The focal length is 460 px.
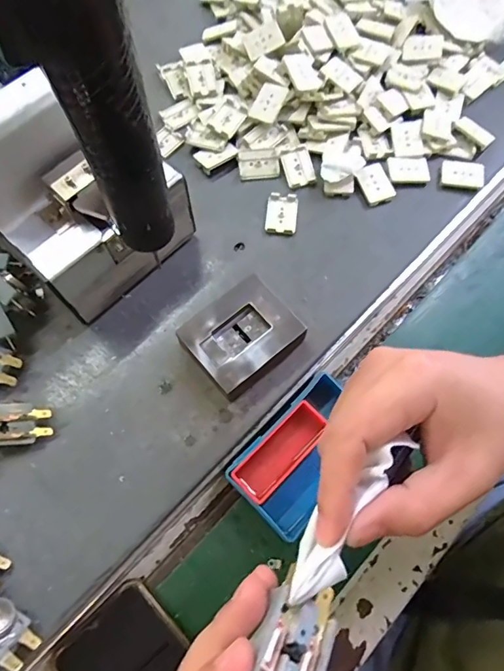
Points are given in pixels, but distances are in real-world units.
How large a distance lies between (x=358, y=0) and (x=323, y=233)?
0.878 ft

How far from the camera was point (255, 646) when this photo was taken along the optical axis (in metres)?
0.17

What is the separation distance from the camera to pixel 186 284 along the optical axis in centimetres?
39.4

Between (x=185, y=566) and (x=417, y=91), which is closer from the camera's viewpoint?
(x=185, y=566)

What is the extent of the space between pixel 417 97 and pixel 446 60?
6.3 centimetres

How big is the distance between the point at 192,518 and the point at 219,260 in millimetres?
215

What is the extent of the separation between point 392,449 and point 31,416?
0.869 ft

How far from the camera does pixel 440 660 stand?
353mm

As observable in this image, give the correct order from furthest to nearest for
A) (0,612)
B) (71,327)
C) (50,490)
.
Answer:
(71,327) > (50,490) > (0,612)

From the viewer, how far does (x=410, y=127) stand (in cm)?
43.1

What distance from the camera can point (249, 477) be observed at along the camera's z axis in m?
0.34

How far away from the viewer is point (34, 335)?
14.93 inches

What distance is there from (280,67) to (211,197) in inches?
5.55

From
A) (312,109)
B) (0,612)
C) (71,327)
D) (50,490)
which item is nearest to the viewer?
(0,612)

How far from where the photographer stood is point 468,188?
421 mm

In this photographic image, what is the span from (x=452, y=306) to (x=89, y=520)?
0.36 meters

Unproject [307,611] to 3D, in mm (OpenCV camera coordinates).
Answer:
(22, 109, 179)

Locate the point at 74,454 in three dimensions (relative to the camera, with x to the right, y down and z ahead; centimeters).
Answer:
(-13.3, 9.0, 34.1)

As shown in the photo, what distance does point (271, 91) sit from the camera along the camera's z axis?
432mm

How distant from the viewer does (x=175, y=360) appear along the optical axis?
369 millimetres

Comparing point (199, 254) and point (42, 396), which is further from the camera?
point (199, 254)

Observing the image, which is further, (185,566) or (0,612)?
(185,566)

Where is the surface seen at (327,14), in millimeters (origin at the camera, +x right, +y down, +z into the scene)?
(78, -332, 470)
